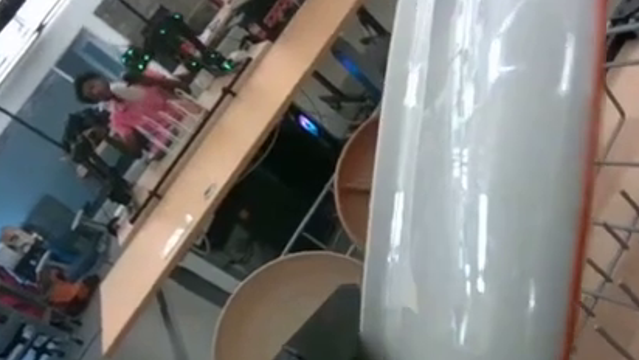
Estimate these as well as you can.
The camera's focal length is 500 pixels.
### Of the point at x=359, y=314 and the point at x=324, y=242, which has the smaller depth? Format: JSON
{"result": "point at x=359, y=314"}

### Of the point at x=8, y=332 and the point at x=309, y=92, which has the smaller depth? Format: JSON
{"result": "point at x=309, y=92"}

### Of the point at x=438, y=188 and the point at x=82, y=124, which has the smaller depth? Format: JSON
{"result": "point at x=438, y=188"}

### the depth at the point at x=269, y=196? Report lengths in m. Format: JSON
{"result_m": 2.39}

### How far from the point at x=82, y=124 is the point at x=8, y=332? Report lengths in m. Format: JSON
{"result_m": 2.84}

